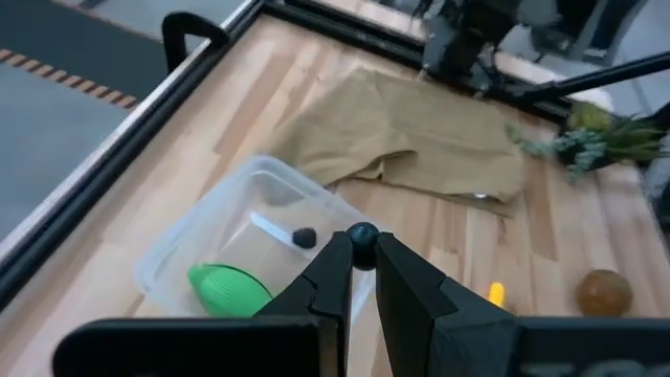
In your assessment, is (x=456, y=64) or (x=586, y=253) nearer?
(x=586, y=253)

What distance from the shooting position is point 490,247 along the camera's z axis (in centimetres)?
43.7

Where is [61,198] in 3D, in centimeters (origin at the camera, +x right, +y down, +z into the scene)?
(-27.3, 0.7, 33.1)

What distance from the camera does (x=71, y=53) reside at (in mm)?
1634

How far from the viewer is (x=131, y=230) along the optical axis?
0.35 metres

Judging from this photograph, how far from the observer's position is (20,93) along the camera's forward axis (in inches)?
56.54

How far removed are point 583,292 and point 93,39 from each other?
222.2cm

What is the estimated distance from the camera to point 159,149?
0.41 m

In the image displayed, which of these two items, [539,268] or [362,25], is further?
[362,25]

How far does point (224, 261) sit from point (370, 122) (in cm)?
28.5

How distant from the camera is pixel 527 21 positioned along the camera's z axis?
1.674 ft

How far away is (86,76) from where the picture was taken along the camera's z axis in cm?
157.5

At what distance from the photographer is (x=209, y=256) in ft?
1.15

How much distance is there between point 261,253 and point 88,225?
0.573 feet

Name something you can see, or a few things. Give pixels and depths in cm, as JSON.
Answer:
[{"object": "small dark berry", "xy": [362, 235], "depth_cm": 10.7}]

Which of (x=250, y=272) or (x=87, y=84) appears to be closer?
(x=250, y=272)

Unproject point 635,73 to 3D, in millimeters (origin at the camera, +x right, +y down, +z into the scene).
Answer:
(472, -186, 531)
